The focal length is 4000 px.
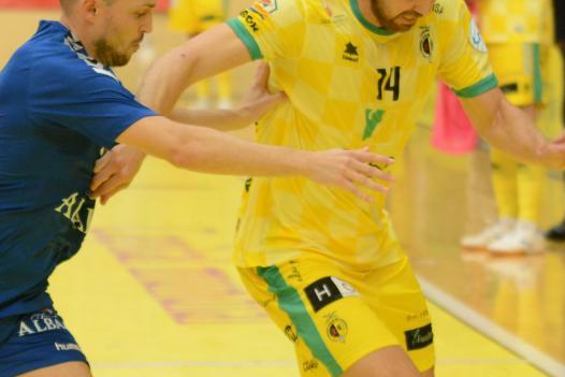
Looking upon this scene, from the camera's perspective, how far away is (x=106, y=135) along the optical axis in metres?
9.64

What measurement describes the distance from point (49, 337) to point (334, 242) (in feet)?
4.58

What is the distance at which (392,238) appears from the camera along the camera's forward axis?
11833 millimetres

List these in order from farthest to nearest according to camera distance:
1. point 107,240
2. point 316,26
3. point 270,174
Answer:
point 107,240 → point 316,26 → point 270,174

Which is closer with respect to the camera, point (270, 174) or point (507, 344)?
point (270, 174)

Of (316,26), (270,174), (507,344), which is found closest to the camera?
(270,174)

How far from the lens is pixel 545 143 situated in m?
11.8

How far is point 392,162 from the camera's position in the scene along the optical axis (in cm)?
1041

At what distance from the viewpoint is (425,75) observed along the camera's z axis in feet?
37.6

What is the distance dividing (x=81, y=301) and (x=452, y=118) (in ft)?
30.7

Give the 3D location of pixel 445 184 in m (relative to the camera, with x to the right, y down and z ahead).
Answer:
(1.23, -0.03, 30.40)

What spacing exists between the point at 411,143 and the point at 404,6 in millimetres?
24429

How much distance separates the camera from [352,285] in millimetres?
11477

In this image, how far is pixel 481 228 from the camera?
87.5 ft

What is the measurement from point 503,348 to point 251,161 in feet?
33.3

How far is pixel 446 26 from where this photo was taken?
37.7 ft

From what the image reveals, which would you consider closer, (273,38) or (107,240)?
(273,38)

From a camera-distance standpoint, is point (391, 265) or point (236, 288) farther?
point (236, 288)

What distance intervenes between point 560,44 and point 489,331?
5.63 metres

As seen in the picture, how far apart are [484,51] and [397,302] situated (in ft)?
2.72

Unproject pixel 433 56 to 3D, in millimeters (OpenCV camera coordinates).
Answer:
(432, -379, 11495)

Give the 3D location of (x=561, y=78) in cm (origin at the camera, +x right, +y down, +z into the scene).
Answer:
(221, -87, 3186)

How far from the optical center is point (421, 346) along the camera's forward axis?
459 inches
